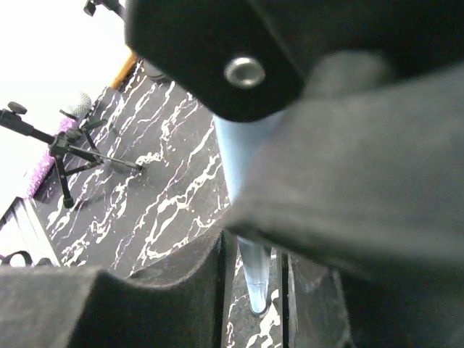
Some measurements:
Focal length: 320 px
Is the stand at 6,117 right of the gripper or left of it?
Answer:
left
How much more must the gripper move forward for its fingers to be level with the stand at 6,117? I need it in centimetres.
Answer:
24.5
